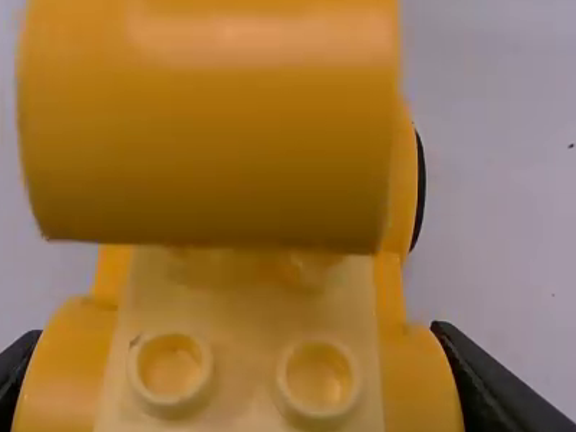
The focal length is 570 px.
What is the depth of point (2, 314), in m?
0.108
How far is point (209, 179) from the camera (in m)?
0.046
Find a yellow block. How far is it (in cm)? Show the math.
Position in the image: (209, 49)
Edges: (22, 41), (398, 41)
Size in the image = 398 - 22 = 376 px
Actual size: about 3.0 cm
Depth = focal length * actual size / size in the image = 570 * 3.0 / 376 = 4.5 cm
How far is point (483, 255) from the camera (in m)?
0.117
